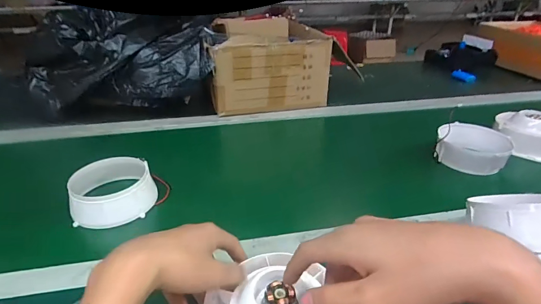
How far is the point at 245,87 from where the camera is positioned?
0.785 m

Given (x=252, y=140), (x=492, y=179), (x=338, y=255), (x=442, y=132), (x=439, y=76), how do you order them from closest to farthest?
(x=338, y=255)
(x=442, y=132)
(x=492, y=179)
(x=252, y=140)
(x=439, y=76)

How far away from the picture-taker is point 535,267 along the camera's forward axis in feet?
0.545

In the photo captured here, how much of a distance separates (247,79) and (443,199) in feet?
1.787

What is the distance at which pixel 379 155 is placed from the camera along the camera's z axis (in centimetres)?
87.7

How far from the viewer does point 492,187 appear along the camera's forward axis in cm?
70.0

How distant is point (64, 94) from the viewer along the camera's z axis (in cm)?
73.3

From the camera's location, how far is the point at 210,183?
876mm

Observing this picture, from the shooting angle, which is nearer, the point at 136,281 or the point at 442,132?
the point at 136,281

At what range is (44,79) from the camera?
757mm

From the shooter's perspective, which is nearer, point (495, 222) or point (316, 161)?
point (495, 222)

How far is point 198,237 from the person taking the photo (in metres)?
0.296

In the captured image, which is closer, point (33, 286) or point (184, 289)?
point (184, 289)

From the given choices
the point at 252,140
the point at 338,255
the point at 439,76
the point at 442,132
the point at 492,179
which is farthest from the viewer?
the point at 439,76

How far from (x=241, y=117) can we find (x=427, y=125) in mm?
448

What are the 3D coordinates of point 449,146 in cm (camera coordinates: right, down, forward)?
(32.4, -1.1, 60.4)

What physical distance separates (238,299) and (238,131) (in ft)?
1.950

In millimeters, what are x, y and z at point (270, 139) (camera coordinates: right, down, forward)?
(-1, -34, 899)

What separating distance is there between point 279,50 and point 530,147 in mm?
538

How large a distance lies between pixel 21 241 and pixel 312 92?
83.3 cm

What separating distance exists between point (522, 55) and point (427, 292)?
1.217 meters

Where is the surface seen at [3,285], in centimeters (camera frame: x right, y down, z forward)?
(-31.8, 15.9, 39.6)

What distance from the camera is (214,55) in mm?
737
